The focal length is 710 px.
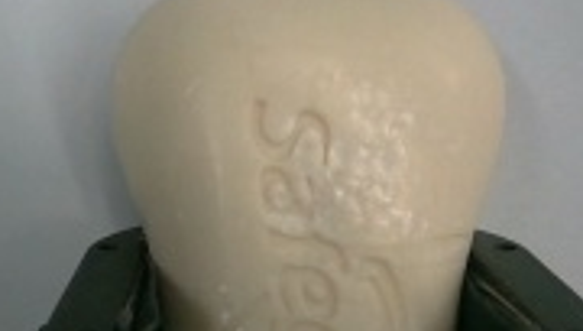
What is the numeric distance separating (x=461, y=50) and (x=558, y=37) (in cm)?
4.8

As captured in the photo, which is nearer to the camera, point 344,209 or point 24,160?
point 344,209

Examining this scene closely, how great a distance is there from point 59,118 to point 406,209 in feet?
0.208

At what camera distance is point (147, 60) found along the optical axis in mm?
84

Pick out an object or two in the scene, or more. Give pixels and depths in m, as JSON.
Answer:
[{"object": "cream soap bar", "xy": [319, 293], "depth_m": 0.079}]

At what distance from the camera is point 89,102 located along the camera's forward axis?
117 millimetres

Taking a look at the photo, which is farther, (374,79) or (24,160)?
(24,160)

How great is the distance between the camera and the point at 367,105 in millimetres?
82

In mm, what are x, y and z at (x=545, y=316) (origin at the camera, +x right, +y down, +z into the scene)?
(27, 16, 77)

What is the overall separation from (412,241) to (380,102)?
1.6 cm

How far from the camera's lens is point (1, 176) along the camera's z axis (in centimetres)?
11.5

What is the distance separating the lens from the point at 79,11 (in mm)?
118

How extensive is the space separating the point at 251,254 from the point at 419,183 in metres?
0.021

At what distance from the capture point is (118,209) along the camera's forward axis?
117 millimetres

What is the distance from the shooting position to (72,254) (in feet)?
0.381

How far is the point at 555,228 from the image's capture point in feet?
0.421

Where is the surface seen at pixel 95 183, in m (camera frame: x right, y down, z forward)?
(-0.033, 0.003, 0.117)
